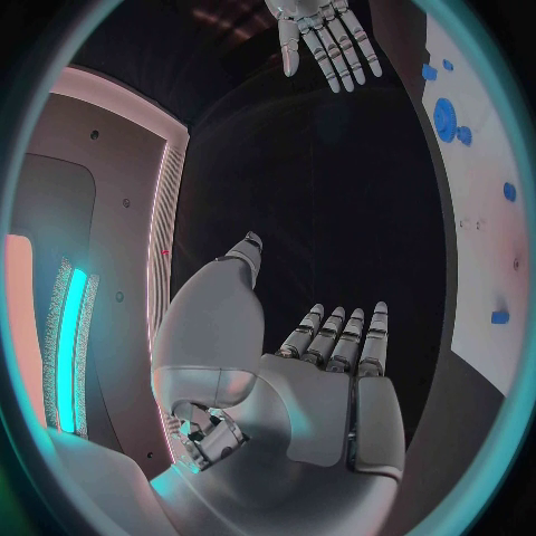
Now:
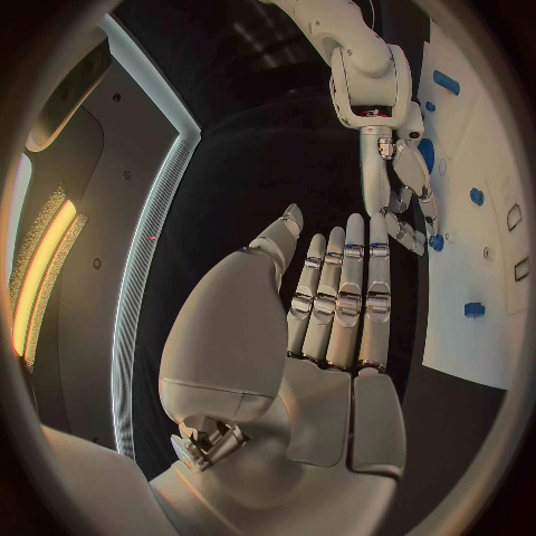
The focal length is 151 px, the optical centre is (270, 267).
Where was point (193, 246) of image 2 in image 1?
[207, 249]
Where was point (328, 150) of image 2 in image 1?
[328, 113]
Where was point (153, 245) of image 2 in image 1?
[168, 259]
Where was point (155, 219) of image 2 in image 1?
[164, 233]
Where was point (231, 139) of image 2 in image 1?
[221, 127]
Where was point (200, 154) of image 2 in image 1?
[193, 153]
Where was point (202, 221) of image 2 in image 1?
[211, 222]
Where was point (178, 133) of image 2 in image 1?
[165, 140]
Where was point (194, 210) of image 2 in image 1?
[200, 213]
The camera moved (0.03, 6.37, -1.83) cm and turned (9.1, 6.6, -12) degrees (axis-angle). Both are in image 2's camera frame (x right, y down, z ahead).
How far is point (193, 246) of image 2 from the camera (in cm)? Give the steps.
Match in image 1: (207, 249)
Lens distortion: too large to triangulate
Depth ≈ 83.0 cm
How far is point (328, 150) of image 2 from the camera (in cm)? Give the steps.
Match in image 1: (328, 113)
Lens distortion: too large to triangulate
Depth ≈ 60.5 cm
